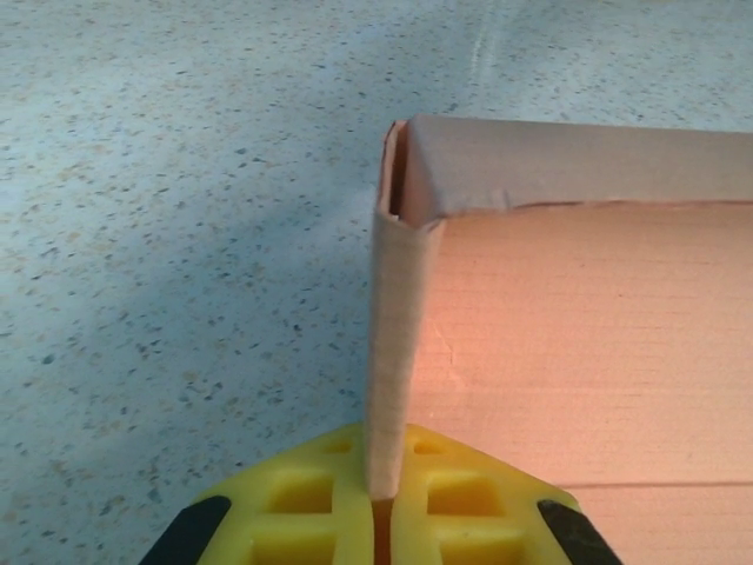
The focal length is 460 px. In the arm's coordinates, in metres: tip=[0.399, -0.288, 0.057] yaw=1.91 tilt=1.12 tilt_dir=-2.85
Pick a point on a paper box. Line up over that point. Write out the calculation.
Paper box: pixel (394, 330)
Spot straight below the gripper: (382, 450)
Offset right in the picture: about -0.003 m
Offset up in the picture: about -0.001 m
Picture right, in the arm's axes = (cos(yaw), sin(yaw)) = (cos(1.91), sin(1.91)) = (-0.333, 0.943)
Picture up, in the arm's axes = (-sin(yaw), cos(yaw)) = (-0.943, -0.333)
Move = offset right * picture right + offset up * picture up = -0.003 * (-0.333, 0.943) + (-0.001) * (-0.943, -0.333) = (0.002, -0.002) m
New position = tip + move = (0.399, -0.288) + (0.002, -0.002) = (0.401, -0.290) m
Length of the move = sqrt(0.002^2 + (-0.002)^2) = 0.003 m
Lined up before the move (within 0.02 m)? 0.003 < 0.02, so yes
